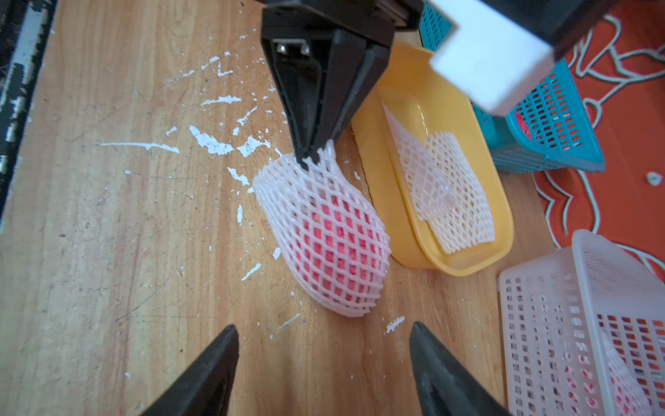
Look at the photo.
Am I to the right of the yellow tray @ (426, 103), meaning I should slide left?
Nope
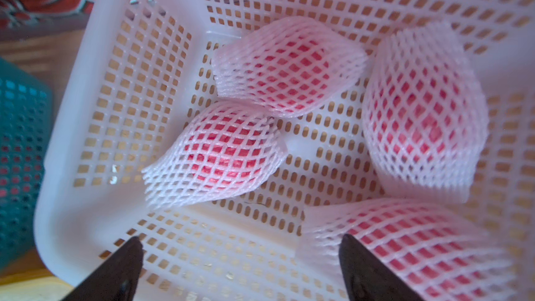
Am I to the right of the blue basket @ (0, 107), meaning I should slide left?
Yep
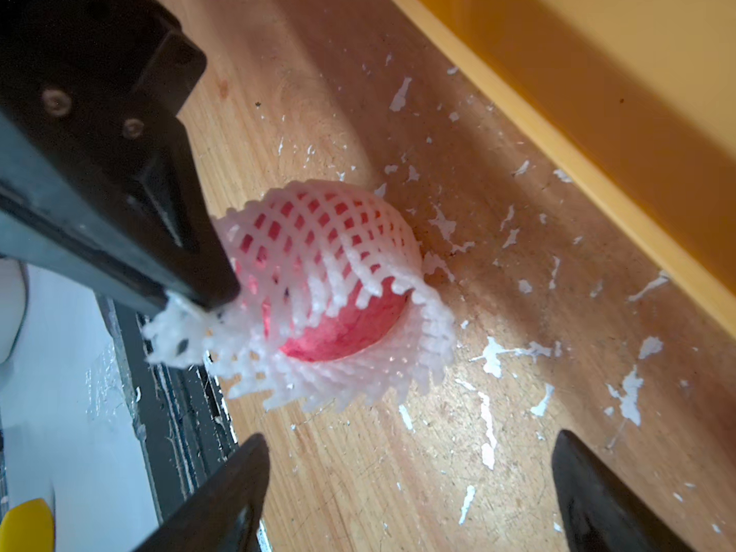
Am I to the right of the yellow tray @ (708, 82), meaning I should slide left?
Nope
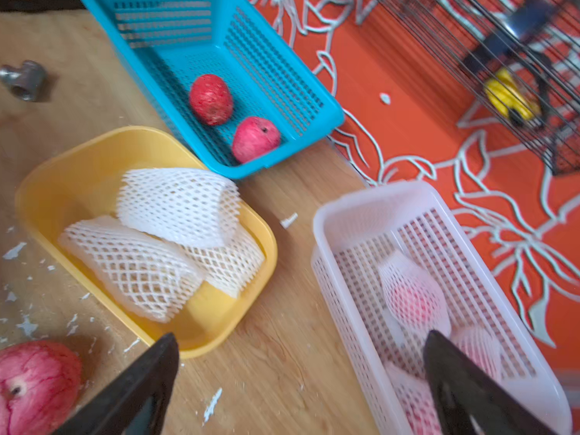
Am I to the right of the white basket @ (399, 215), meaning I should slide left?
Nope
